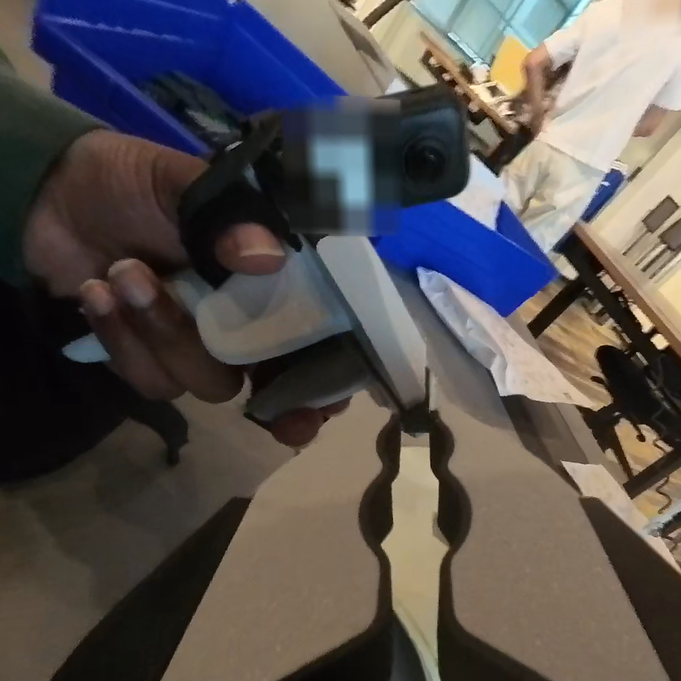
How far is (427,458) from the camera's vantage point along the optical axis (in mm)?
407

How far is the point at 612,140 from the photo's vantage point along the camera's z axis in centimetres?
210.7

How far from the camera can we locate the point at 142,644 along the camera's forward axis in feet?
0.22

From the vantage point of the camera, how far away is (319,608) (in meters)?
0.07

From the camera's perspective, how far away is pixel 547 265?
745 mm

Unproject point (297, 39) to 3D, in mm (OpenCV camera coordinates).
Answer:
(-58, -530, 1122)

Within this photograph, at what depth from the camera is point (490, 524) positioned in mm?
81

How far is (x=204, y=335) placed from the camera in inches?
6.50

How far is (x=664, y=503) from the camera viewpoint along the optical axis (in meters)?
2.55

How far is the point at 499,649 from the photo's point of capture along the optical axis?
0.191ft

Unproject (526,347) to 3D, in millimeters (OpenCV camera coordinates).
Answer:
(259, 16, 689)
